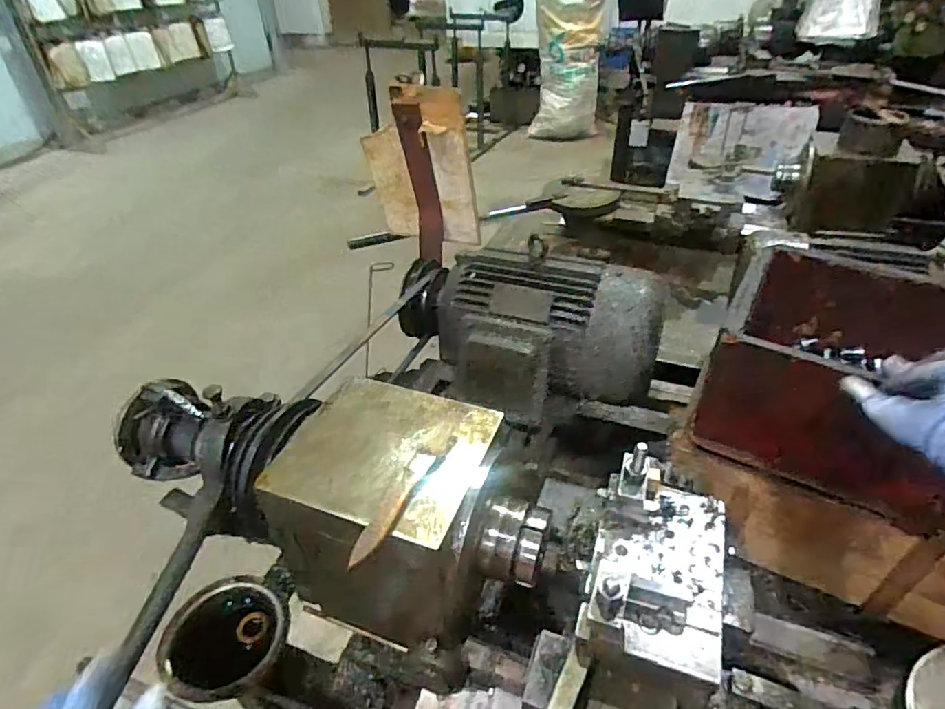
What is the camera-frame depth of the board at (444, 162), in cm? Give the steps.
Opposite edges: (393, 82), (416, 237)
Physical span parallel to the image plane ≈ 26.9 cm
Apparent span = sqrt((416 - 393)^2 + (237 - 82)^2) = 157 px
Focal length ≈ 540 px
Depth = focal length * physical span / apparent span = 540 * 26.9 / 157 = 92.5 cm
